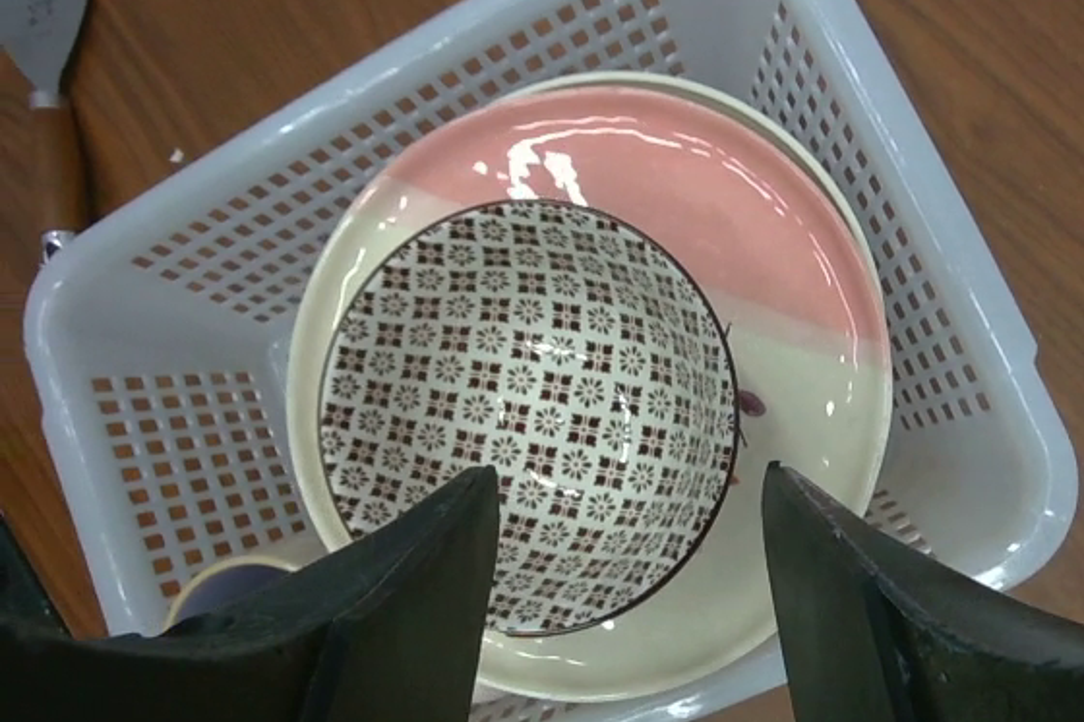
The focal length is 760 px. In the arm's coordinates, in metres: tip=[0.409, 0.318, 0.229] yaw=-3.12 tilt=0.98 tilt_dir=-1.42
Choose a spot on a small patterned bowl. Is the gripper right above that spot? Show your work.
Small patterned bowl: at (531, 339)
Going straight down, the gripper lands at: (672, 474)
Error right in the picture ≈ -0.044 m
Error up in the picture ≈ 0.040 m
Picture right, in the arm's axes = (cos(yaw), sin(yaw)) = (cos(-3.12), sin(-3.12)) = (-1.000, -0.022)
Picture up, in the arm's axes = (-sin(yaw), cos(yaw)) = (0.022, -1.000)
Move = error right × picture right + error up × picture up = -0.044 × (-1.000, -0.022) + 0.040 × (0.022, -1.000) = (0.045, -0.039) m
Target = tip + move = (0.409, 0.318) + (0.045, -0.039) = (0.454, 0.279) m
Distance to move = √(0.045² + (-0.039)²) = 0.060 m
Lined up (within 0.02 m)? 0.060 ≥ 0.02, so no
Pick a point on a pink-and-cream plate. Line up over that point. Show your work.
Pink-and-cream plate: at (655, 159)
Going straight down, the gripper lands at: (672, 474)
Error right in the picture ≈ -0.012 m
Error up in the picture ≈ 0.108 m
Picture right, in the arm's axes = (cos(yaw), sin(yaw)) = (cos(-3.12), sin(-3.12)) = (-1.000, -0.022)
Picture up, in the arm's axes = (-sin(yaw), cos(yaw)) = (0.022, -1.000)
Move = error right × picture right + error up × picture up = -0.012 × (-1.000, -0.022) + 0.108 × (0.022, -1.000) = (0.014, -0.108) m
Target = tip + move = (0.409, 0.318) + (0.014, -0.108) = (0.423, 0.210) m
Distance to move = √(0.014² + (-0.108)²) = 0.109 m
Already lined up (within 0.02 m)? 0.109 ≥ 0.02, so no
